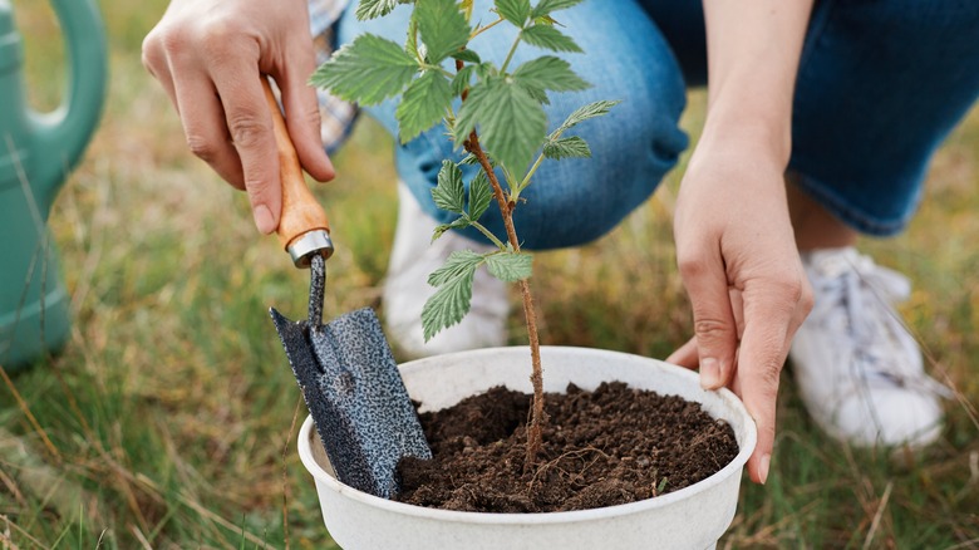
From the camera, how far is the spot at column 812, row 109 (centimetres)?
121.4
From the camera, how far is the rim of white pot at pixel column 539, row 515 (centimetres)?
69.5
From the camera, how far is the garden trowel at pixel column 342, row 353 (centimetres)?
84.9
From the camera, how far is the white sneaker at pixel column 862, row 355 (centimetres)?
122.2
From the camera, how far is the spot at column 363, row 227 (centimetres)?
146.7
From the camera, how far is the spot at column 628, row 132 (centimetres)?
103.9
